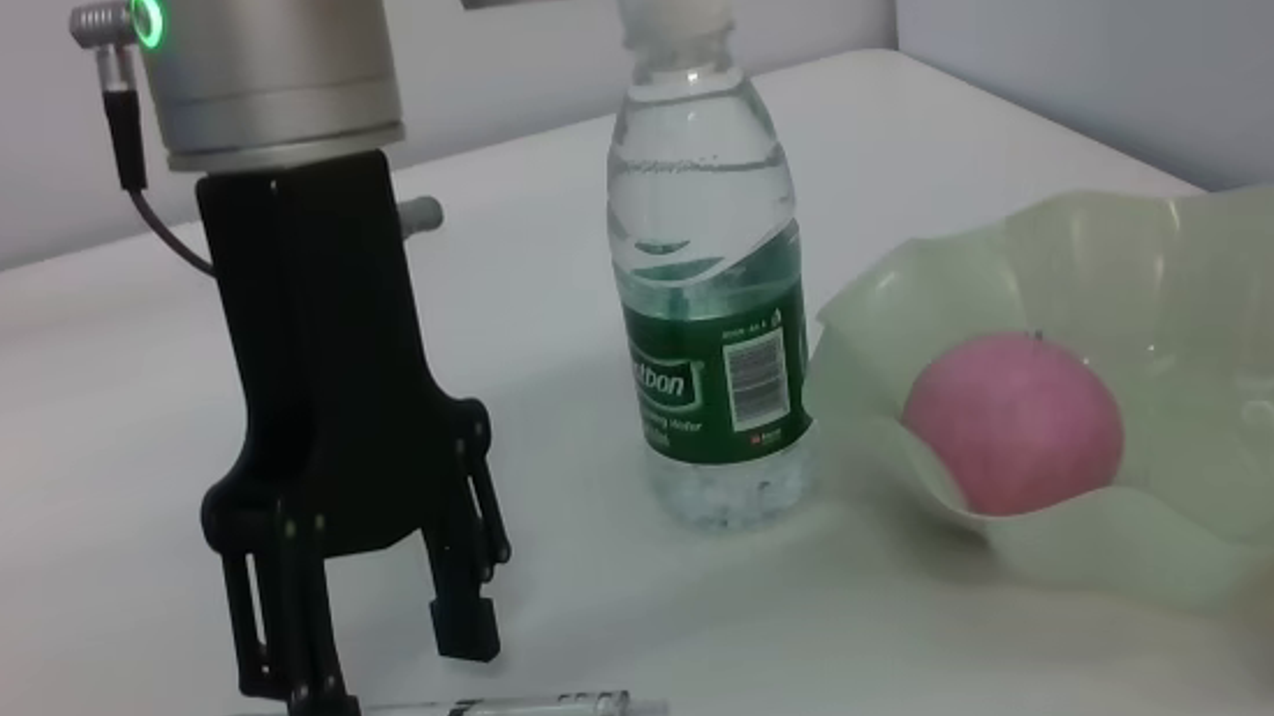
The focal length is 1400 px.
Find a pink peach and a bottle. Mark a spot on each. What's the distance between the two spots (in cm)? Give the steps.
Pink peach: pixel (1018, 418), depth ≈ 41.8 cm
Bottle: pixel (705, 293), depth ≈ 42.9 cm
Gap across the image ≈ 10.0 cm
Depth gap = 42.9 - 41.8 = 1.1 cm
Distance = sqrt(gap across the image^2 + depth gap^2) = sqrt(10.0^2 + 1.1^2) = 10.1 cm
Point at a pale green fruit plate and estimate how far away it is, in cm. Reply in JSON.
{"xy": [1191, 538], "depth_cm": 36.1}
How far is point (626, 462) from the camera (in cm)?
52.8
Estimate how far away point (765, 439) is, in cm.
45.8
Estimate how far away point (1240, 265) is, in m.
0.50
